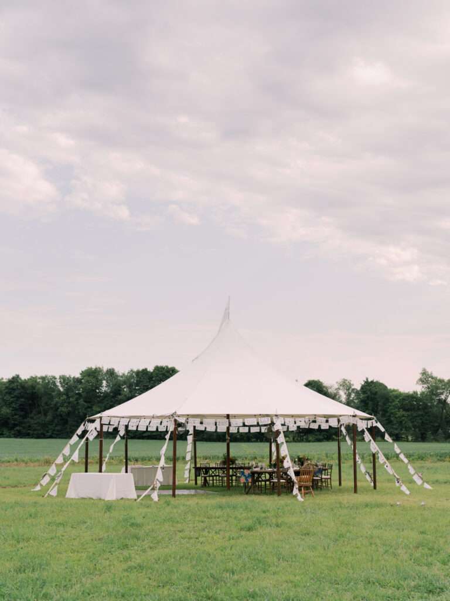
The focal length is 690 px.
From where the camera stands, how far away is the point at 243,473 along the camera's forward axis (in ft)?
56.2

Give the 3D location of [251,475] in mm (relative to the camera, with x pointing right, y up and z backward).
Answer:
(653, -4383, -17328)

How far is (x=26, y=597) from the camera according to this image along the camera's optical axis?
692 cm

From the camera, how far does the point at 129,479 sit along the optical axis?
15.7 meters

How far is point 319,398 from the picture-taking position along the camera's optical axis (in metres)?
17.7

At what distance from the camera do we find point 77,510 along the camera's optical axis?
13000 mm

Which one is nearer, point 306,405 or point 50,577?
point 50,577

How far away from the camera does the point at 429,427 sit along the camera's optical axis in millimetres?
76688

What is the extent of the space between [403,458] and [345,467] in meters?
11.1

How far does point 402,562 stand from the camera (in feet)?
27.2

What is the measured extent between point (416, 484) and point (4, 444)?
44.2 m

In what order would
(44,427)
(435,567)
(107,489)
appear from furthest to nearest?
(44,427), (107,489), (435,567)

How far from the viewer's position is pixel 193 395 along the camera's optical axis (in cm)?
1686

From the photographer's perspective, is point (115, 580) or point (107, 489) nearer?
point (115, 580)

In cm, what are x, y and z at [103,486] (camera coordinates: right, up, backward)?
(-271, -414, -1539)

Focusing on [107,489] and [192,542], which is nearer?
[192,542]

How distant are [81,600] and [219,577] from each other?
5.21ft

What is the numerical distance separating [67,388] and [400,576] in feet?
235

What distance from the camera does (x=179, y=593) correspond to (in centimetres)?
707

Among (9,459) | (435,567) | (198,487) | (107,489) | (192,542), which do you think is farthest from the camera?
(9,459)

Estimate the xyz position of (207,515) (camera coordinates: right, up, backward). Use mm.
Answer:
(-318, -3817, -12289)

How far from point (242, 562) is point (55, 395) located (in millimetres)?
69396

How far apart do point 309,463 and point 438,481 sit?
16.5 feet
